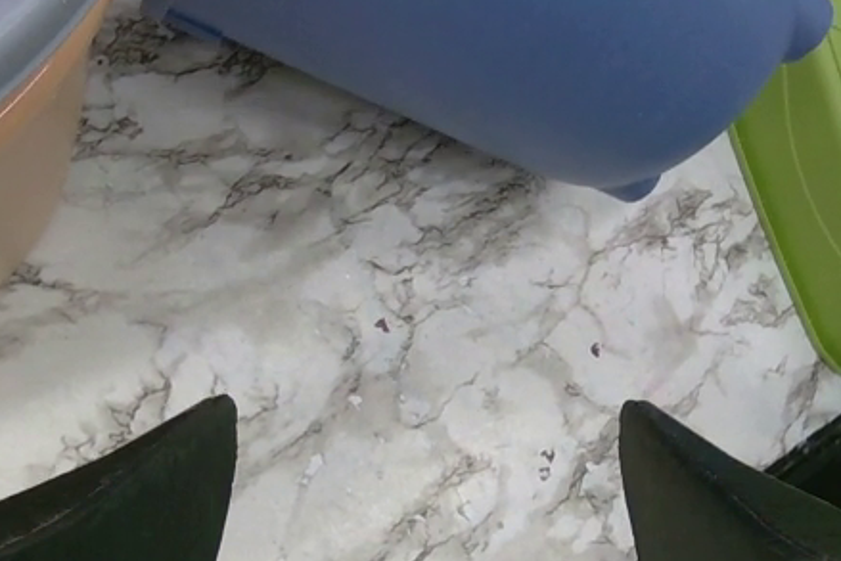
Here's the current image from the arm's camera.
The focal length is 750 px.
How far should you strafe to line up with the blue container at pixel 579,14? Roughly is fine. 6 cm right
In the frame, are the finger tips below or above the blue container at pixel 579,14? below
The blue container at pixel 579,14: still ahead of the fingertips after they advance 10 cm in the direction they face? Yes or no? yes
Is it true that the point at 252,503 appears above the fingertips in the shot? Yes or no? no
